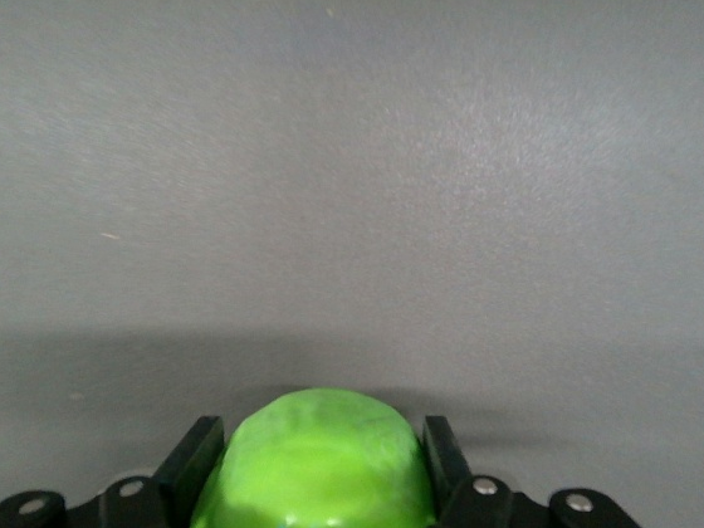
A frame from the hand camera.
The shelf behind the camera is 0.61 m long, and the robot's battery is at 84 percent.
Depth to the surface at [216, 511], please. (Unit: cm) -> Depth: 11.6 cm.
How far away from the viewer does the spot located at [312, 478] sit? (Unit: cm) -> About 11.4 cm.
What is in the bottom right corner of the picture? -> It is a black gripper finger with round silver screws or pins.
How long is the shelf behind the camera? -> The shelf behind the camera is 0.61 m long.
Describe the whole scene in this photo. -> A smooth, shiny green rounded object sits between two black gripper fingers at the bottom of the view. Behind it is a plain grey surface with soft shadows and a few small pale specks. Nothing else stands out on the surface.
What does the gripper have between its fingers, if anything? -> A bright green rounded object
How much distance lies between the surface at [216, 511] and the spot located at [312, 478], point to point? (Unit: cm) -> I'd say 2.5 cm.
